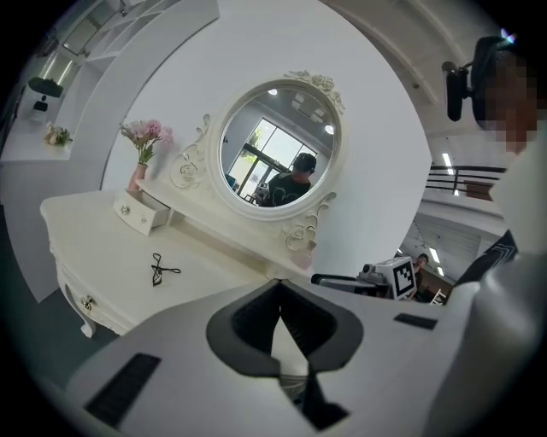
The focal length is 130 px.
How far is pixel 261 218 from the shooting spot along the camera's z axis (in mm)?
498

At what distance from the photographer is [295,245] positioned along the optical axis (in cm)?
53.3

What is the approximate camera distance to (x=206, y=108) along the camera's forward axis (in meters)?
0.40

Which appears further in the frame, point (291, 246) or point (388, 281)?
point (291, 246)

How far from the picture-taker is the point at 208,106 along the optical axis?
1.297 ft

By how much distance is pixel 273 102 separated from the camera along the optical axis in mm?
444

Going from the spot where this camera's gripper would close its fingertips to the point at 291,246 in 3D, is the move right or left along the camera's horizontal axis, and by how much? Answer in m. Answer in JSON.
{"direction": "right", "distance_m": 0.060}

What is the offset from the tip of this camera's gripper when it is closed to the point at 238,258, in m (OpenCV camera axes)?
(-0.146, 0.099, 0.362)

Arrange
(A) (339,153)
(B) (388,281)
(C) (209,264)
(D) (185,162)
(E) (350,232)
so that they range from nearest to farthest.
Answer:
(B) (388,281)
(C) (209,264)
(D) (185,162)
(A) (339,153)
(E) (350,232)

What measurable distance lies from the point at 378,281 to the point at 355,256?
0.52 metres

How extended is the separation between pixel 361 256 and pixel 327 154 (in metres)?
0.57

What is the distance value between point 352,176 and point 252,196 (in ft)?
1.47

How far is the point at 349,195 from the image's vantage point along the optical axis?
52.9 cm

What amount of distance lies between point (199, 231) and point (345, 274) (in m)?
0.77

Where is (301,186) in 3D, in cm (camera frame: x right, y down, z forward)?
(11.0, -13.4, 52.4)

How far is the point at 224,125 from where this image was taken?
1.360ft

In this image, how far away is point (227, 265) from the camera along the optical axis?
39.8cm

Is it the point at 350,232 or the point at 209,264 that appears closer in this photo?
the point at 209,264

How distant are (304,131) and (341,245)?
554mm

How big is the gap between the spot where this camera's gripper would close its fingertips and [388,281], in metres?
0.20

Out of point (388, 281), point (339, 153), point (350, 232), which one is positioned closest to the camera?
point (388, 281)

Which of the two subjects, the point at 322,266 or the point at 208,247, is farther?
the point at 322,266

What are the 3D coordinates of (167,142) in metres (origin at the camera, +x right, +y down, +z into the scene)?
(-0.371, -0.264, 0.328)

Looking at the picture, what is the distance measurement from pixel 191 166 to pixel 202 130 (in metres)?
0.15

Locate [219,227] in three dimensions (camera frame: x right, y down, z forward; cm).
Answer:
(-18.2, 3.0, 40.2)

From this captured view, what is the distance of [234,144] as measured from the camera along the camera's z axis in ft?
1.54

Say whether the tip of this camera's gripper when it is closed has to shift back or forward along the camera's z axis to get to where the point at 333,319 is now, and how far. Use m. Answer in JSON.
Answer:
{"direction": "back", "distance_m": 0.060}
